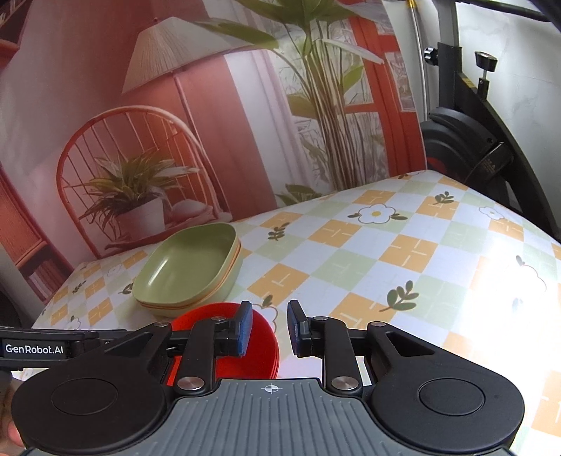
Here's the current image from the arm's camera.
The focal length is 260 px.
The spot at (190,84) — depth? Reply in plain English.
Answer:
Its depth is about 17.7 inches.
Camera distance of the spot at (195,256)? Reply in plain English.
Answer:
I'd say 15.7 inches.
How far does the spot at (410,157) lie from the point of view of this shot? Reply in plain English.
Answer:
The depth is 21.4 inches.
What's the camera's distance to the spot at (149,154)? Reply in plain English.
Answer:
The camera is 20.6 inches from the spot at (149,154).
Find the real distance, not the image one, between the spot at (156,192) and the spot at (195,256). Reply in plain English.
Answer:
roughly 11.1 inches
